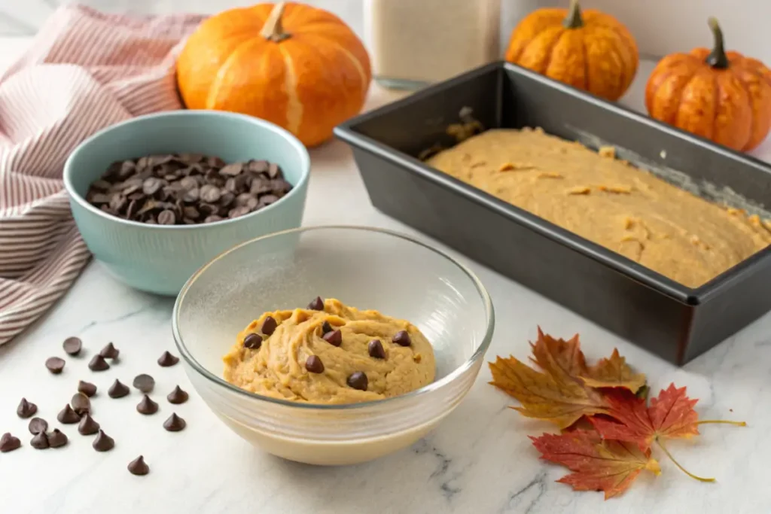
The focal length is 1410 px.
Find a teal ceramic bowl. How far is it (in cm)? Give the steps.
Location: (180, 242)
Edges: (77, 228), (307, 152)
Apparent span = √((307 - 77)² + (228 - 152)²) = 242 px
Physical span ≈ 13.7 cm
Distance = focal length × physical span / apparent span = 1410 × 13.7 / 242 = 79.8 cm
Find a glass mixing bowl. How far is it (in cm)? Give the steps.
Location: (353, 284)
Edges: (175, 338), (492, 330)
Apparent span = √((492 - 175)² + (338 - 330)²) = 317 px
Physical span ≈ 16.5 cm
Distance = focal length × physical span / apparent span = 1410 × 16.5 / 317 = 73.4 cm
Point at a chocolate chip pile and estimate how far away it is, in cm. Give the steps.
Location: (186, 189)
Edges: (86, 195), (291, 184)
Apparent span = √((291 - 86)² + (195 - 184)²) = 205 px
Physical span ≈ 12.0 cm
Distance = focal length × physical span / apparent span = 1410 × 12.0 / 205 = 82.5 cm
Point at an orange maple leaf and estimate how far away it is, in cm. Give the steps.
Location: (595, 460)
Edges: (534, 445), (659, 473)
Apparent span = √((659 - 534)² + (473 - 445)²) = 128 px
Physical span ≈ 6.2 cm
Distance = focal length × physical span / apparent span = 1410 × 6.2 / 128 = 68.3 cm
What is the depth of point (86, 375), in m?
0.75
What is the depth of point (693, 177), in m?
0.85
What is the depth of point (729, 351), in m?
0.76
